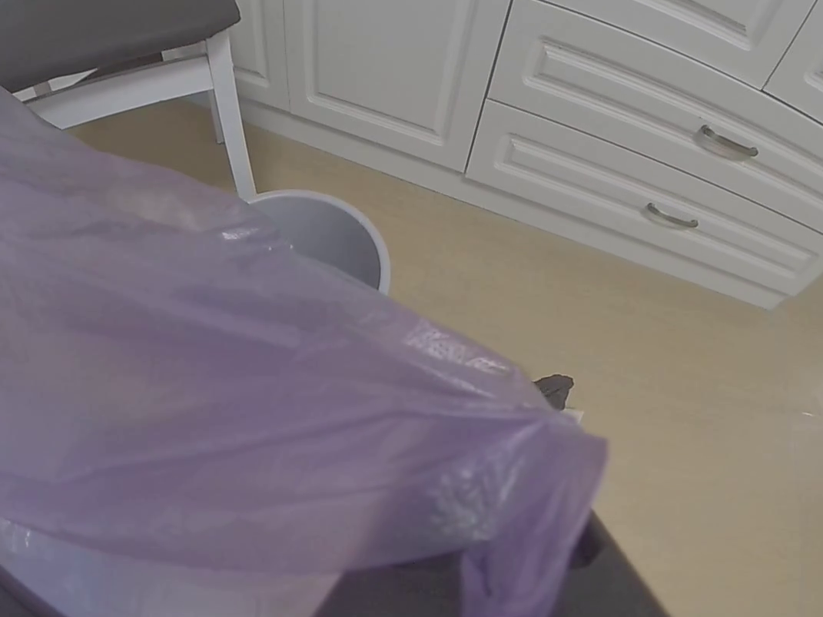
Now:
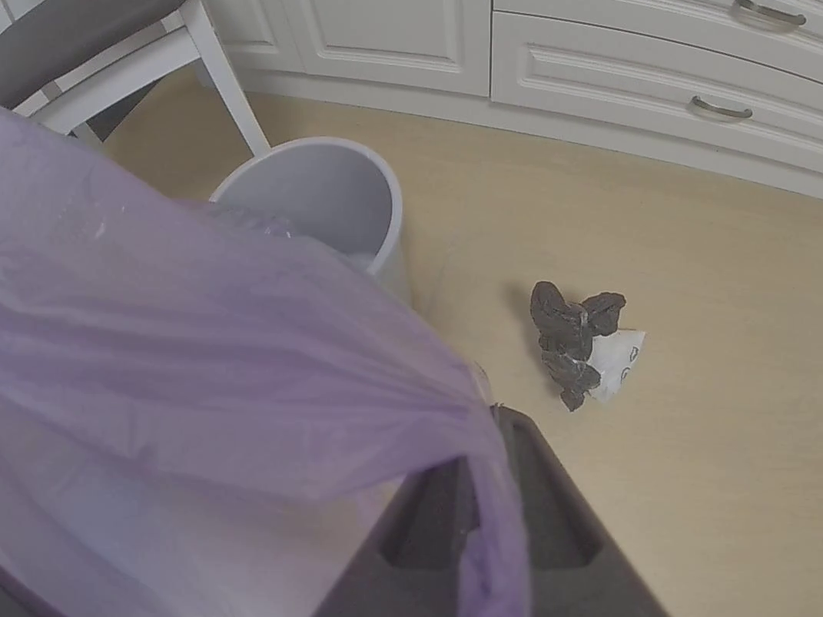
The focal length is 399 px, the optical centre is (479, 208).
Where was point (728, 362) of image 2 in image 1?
[654, 444]
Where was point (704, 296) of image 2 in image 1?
[637, 382]
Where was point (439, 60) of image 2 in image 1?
[424, 130]
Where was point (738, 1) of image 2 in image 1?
[703, 129]
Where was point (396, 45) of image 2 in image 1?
[386, 108]
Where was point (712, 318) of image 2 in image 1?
[643, 403]
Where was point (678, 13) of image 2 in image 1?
[649, 131]
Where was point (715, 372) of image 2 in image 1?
[642, 452]
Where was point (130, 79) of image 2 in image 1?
[139, 93]
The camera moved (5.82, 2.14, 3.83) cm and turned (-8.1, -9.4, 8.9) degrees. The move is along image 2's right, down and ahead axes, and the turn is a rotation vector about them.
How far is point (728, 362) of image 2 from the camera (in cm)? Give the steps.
In image 1: (654, 444)
Lens distortion: too large to triangulate
Depth by eye ≈ 51.4 cm
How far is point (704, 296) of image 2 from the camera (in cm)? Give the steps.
In image 1: (637, 382)
Lens distortion: too large to triangulate
Depth by eye ≈ 57.9 cm
